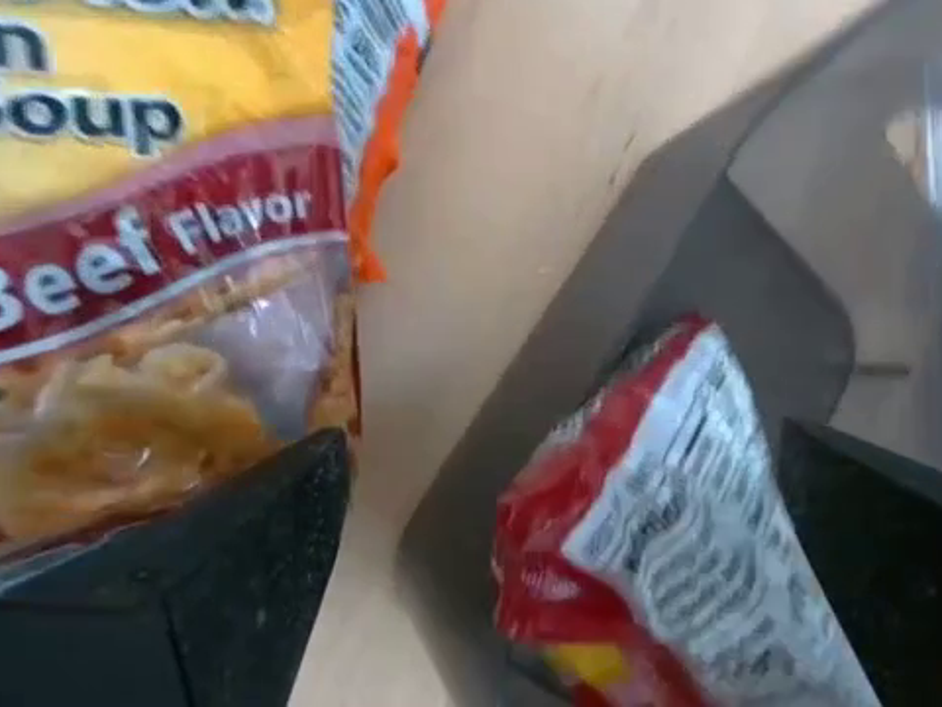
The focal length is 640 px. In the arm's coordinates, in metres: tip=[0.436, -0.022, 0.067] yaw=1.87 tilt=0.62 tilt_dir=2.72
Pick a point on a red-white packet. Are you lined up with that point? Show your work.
Red-white packet: at (674, 531)
Going straight down, the gripper lands at: (418, 438)
Error right in the image ≈ 0.030 m
Error up in the image ≈ -0.015 m
Image right, in the arm's axes = (cos(yaw), sin(yaw)) = (cos(1.87), sin(1.87)) = (-0.295, 0.956)
Image up, in the arm's axes = (-sin(yaw), cos(yaw)) = (-0.956, -0.295)
Move = error right * image right + error up * image up = 0.030 * (-0.295, 0.956) + (-0.015) * (-0.956, -0.295) = (0.005, 0.033) m
Goal = tip + move = (0.436, -0.022) + (0.005, 0.033) = (0.441, 0.011) m
Length of the move = sqrt(0.005^2 + 0.033^2) = 0.033 m
Lined up (within 0.02 m)? 0.033 >= 0.02, so no
